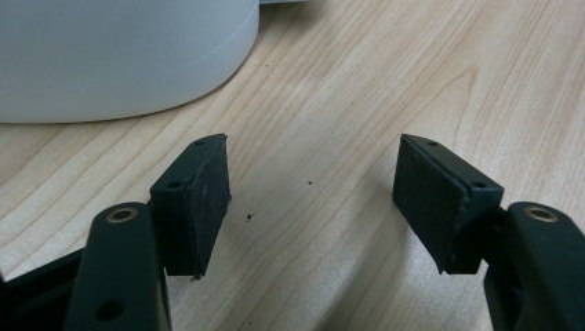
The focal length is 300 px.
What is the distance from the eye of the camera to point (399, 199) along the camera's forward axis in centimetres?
10.3

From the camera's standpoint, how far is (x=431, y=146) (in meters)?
0.083

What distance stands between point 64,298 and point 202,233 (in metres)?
0.030

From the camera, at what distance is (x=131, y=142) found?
117mm

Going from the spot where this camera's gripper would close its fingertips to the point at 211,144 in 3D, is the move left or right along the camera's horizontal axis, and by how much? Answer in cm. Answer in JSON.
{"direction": "left", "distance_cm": 3.3}

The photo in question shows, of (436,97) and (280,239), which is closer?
(280,239)

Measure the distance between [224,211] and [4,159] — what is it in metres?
0.089

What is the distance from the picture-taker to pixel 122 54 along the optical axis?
3.88 inches

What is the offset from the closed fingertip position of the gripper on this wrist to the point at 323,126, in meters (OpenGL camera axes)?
(0.003, 0.018, -0.010)

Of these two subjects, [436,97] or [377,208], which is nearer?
[377,208]

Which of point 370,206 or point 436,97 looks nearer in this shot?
point 370,206

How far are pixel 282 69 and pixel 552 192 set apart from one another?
0.117 m

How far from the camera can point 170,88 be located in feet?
0.372

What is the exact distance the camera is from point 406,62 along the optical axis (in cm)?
13.7

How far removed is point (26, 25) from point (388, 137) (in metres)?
0.124

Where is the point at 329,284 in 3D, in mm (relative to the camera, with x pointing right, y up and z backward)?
(12, -38, -96)

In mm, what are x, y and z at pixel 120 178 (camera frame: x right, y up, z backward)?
(-64, -5, -110)

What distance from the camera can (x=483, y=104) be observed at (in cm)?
12.8

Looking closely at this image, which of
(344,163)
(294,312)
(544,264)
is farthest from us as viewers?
(344,163)

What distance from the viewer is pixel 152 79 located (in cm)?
10.8

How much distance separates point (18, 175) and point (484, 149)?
0.585 ft

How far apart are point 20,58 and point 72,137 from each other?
0.105 feet

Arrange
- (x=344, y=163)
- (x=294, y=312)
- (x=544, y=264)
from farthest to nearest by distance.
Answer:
(x=344, y=163)
(x=294, y=312)
(x=544, y=264)

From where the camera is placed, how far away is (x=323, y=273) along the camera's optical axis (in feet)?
0.318

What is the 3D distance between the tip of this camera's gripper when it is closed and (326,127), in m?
0.020

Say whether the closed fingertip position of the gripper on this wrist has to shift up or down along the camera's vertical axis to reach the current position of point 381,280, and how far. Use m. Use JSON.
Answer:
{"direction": "down", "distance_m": 0.035}

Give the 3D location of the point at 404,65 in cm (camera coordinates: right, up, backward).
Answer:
(5.1, 4.6, -13.7)
